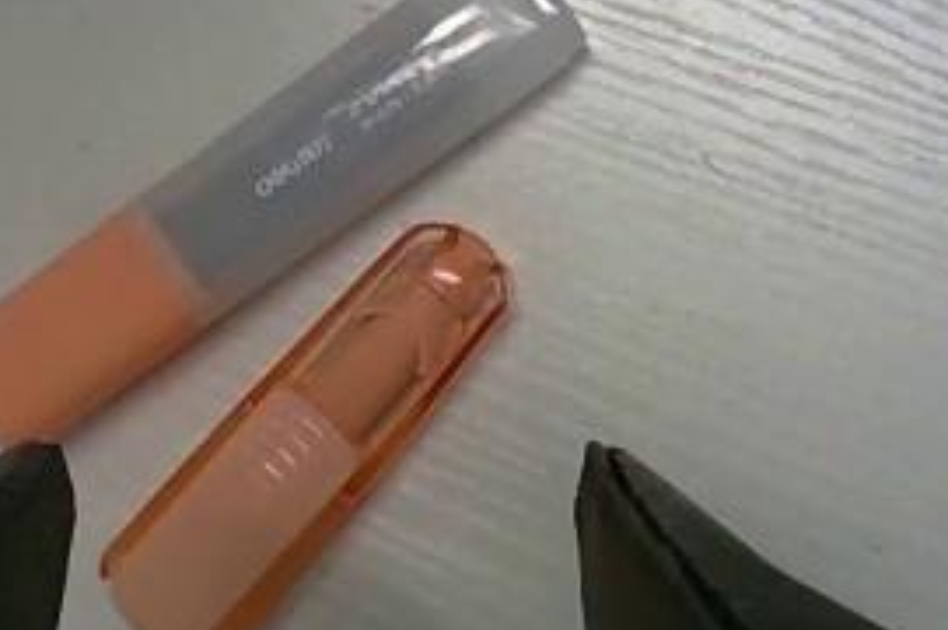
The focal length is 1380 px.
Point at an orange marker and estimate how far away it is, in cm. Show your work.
Pixel: (243, 516)
Endpoints: (256, 390), (368, 485)
Size in pixels = sqrt((368 - 256)^2 + (485 - 390)^2) = 147 px
Physical size ≈ 2.4 cm
Distance = focal length * physical size / size in pixels = 1380 * 2.4 / 147 = 22.5 cm
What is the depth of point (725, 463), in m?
0.214
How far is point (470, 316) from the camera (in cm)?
21.5
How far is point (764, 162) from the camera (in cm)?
21.2
